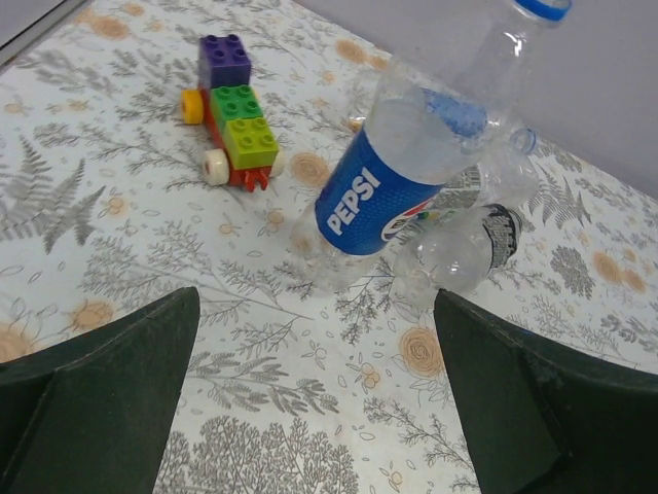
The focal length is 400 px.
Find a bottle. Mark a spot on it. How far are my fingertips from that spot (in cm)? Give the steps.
Where the fingertips would meet: at (317, 299), depth: about 14.9 cm
Bottle: at (444, 103), depth: about 16.4 cm
Forward = object depth - fingertip depth = 16.4 - 14.9 = 1.5 cm
Right of the fingertips: about 5.2 cm
Down from the fingertips: about -7.8 cm
Straight-line distance = sqrt(forward^2 + right^2 + down^2) = sqrt(1.5^2 + 5.2^2 + (-7.8)^2) = 9.5 cm
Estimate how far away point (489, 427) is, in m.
0.10
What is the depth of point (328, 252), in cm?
26.5
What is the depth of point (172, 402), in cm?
12.6
